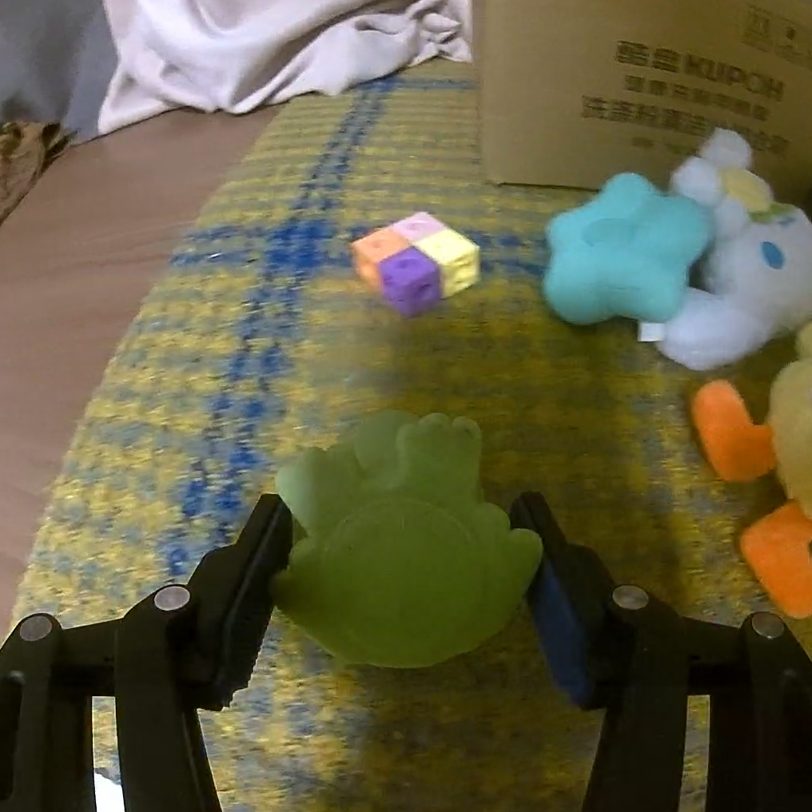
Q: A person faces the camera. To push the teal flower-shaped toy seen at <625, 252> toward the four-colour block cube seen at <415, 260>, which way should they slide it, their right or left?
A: right
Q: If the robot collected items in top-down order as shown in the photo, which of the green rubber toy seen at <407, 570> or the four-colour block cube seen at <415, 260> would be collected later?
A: the green rubber toy
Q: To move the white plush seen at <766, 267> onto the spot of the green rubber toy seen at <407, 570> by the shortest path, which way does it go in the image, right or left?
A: left
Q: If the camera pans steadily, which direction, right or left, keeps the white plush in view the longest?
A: right
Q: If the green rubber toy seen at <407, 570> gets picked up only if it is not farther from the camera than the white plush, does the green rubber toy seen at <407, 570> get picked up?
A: yes
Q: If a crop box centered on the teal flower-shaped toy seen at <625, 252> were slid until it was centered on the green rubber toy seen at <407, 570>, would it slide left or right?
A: left
